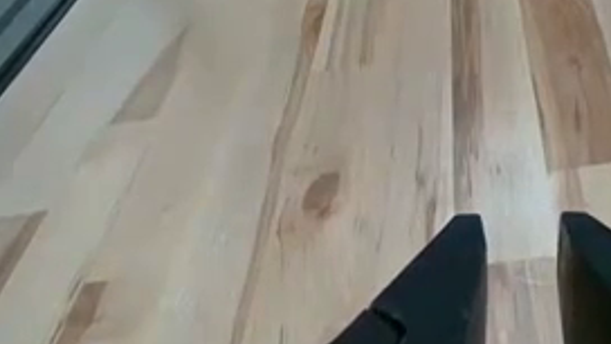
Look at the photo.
How far is the spot at (351, 109) from where the picture was taken? Give it in meters.
I'd say 0.411 meters.
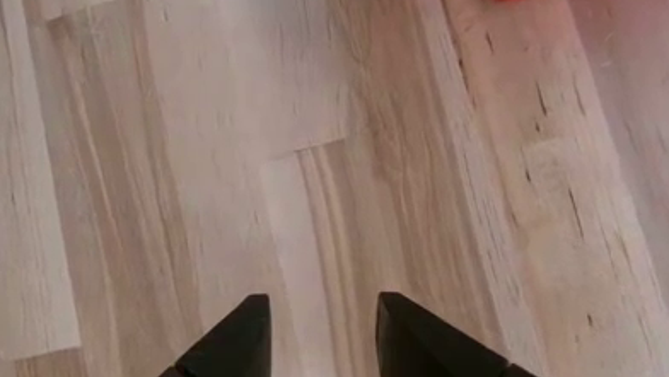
How far is the spot at (354, 161) from where the picture was taken? Give it in meters.
I'd say 0.226 meters.
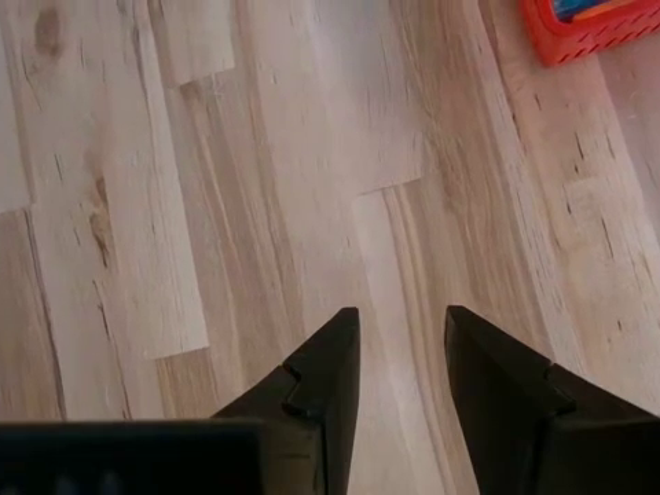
How far is the spot at (477, 186) from where the picture was taken? Give it in meters.
I'd say 0.214 meters.
